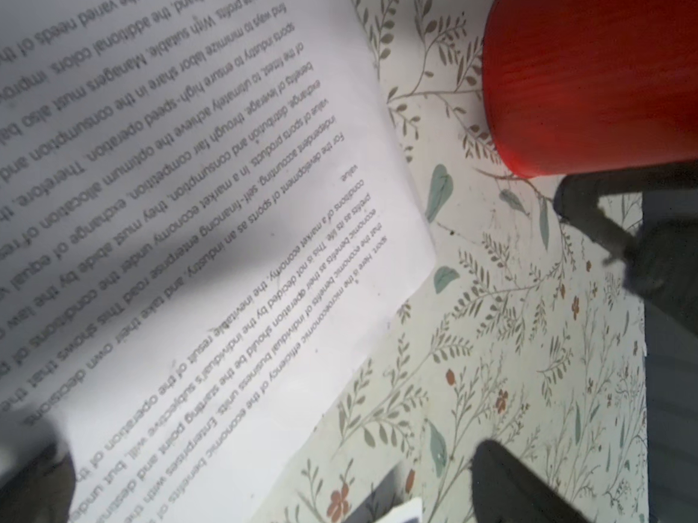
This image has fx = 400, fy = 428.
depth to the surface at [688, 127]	7.4 in
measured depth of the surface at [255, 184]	4.9 in
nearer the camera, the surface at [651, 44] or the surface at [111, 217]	The surface at [111, 217]
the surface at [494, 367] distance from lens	10.2 in
